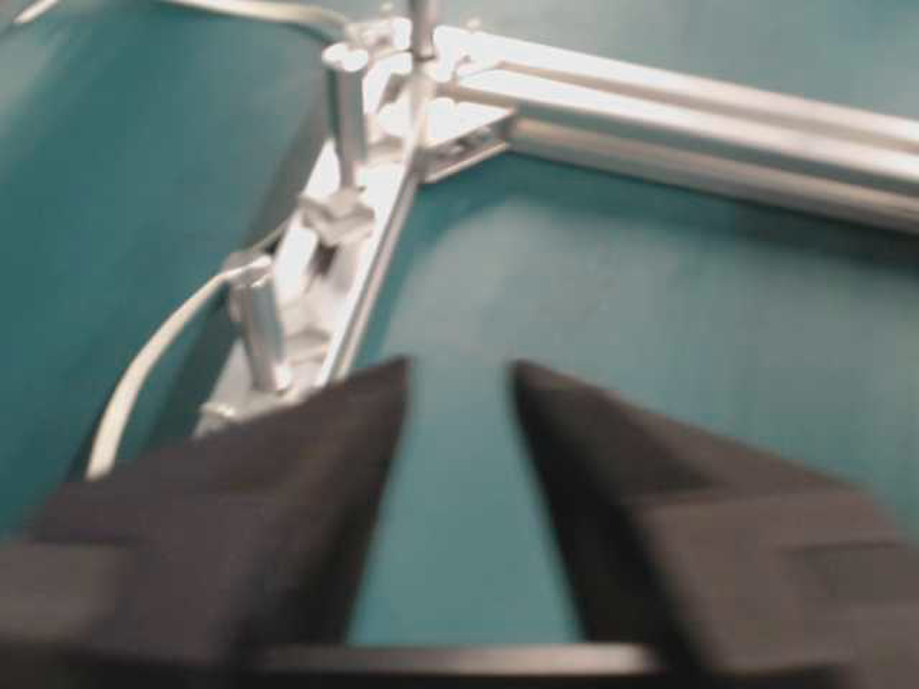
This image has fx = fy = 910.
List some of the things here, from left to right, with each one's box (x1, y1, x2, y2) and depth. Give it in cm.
1. white cable: [86, 273, 225, 481]; 28.3 cm
2. silver metal post: [224, 251, 293, 393]; 22.7 cm
3. silver metal post: [323, 43, 369, 188]; 26.4 cm
4. aluminum profile frame: [441, 27, 919, 233]; 33.4 cm

